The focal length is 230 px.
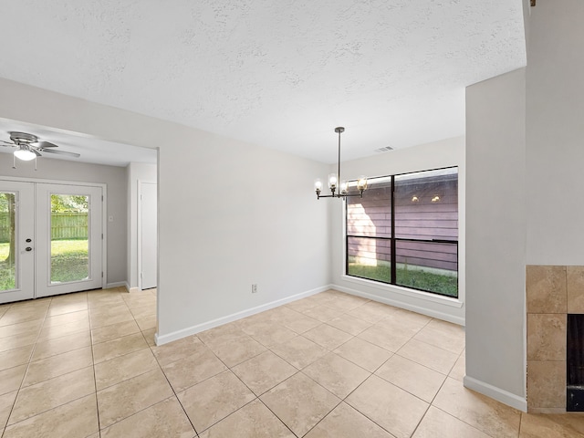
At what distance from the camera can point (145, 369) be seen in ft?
7.66

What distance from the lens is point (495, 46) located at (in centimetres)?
162

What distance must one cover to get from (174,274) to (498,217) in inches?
135

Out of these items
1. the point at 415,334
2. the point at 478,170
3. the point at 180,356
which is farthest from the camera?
the point at 415,334

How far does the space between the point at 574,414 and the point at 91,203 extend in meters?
7.43

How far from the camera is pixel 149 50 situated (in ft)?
5.50

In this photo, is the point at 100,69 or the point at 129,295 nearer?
the point at 100,69

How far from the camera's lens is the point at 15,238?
164 inches

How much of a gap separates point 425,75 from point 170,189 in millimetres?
2932

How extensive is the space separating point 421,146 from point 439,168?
46cm

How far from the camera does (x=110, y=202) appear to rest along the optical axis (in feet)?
16.9

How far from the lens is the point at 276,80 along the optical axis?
6.64ft

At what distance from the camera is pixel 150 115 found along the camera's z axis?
272 centimetres

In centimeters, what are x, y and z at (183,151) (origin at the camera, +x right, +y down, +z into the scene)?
(-140, -87, 301)

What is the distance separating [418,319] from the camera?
346 cm

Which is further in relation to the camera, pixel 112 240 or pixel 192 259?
pixel 112 240

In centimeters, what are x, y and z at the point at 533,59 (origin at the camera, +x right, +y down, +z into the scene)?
(208, -137, 200)

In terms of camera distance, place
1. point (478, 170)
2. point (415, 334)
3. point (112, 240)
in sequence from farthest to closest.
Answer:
point (112, 240) > point (415, 334) > point (478, 170)

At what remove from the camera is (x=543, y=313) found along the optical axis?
6.15 ft

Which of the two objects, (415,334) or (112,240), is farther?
(112,240)

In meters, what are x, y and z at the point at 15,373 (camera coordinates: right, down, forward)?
(-2.66, 1.48, 2.23)

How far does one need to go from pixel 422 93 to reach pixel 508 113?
708mm

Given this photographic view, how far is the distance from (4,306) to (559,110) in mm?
7753
